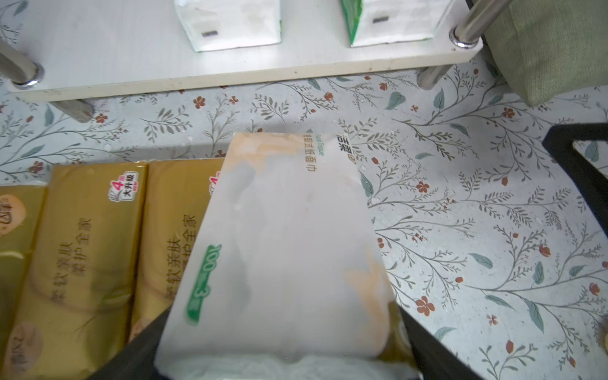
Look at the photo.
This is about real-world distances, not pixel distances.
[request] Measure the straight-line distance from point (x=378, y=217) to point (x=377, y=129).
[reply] 10.8 centimeters
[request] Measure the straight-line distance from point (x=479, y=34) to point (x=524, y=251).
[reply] 22.5 centimeters
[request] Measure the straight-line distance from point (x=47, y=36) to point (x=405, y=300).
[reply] 45.8 centimeters
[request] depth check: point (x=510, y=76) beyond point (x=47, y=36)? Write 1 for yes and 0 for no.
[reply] 1
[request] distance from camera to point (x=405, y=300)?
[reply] 22.4 centimeters
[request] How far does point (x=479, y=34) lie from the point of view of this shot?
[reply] 22.1 centimeters
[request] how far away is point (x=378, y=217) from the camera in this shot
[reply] 24.5 centimeters
